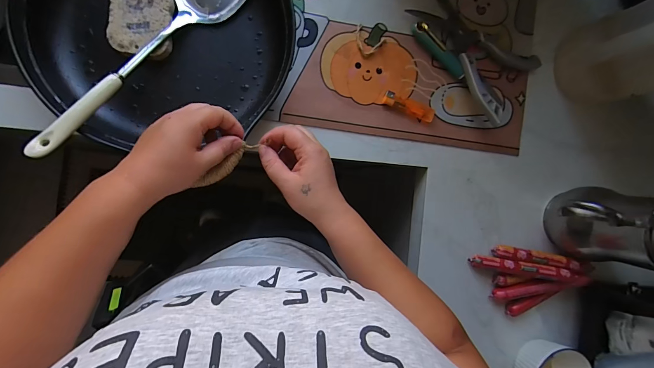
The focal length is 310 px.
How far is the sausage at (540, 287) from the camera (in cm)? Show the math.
Endpoints: (492, 295), (589, 278)
Physical span: about 16.5 cm
Span in the image = sqrt((589 - 492)^2 + (295 - 278)^2) = 98 px
Depth = focal length * physical span / span in the image = 310 * 16.5 / 98 = 52.2 cm
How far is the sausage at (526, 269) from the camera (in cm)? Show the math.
Endpoints: (468, 259), (583, 278)
Physical span: about 19.0 cm
Span in the image = sqrt((583 - 468)^2 + (278 - 259)^2) = 117 px
Depth = focal length * physical span / span in the image = 310 * 19.0 / 117 = 50.3 cm
